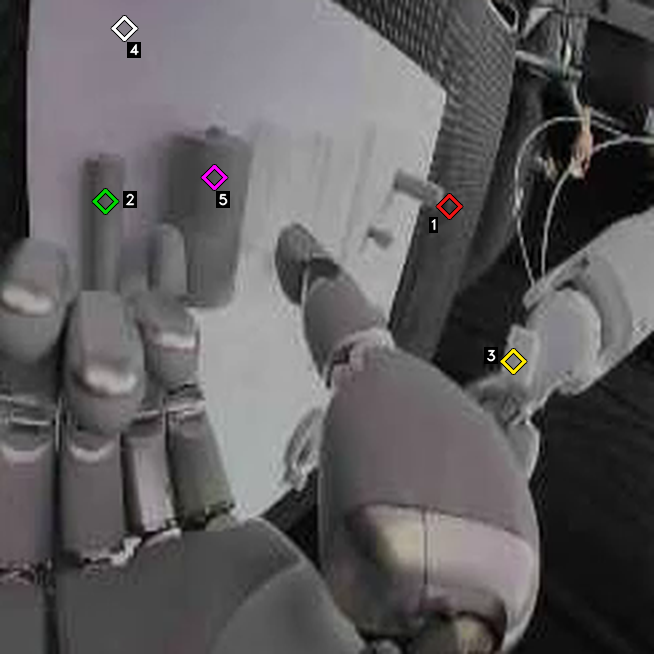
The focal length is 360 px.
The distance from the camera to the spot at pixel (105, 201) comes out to 4.1 in.
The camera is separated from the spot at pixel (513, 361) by 16.2 in.
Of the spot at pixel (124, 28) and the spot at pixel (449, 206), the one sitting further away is the spot at pixel (449, 206).
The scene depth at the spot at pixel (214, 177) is 5.0 in.
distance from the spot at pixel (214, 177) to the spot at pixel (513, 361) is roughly 15.8 in
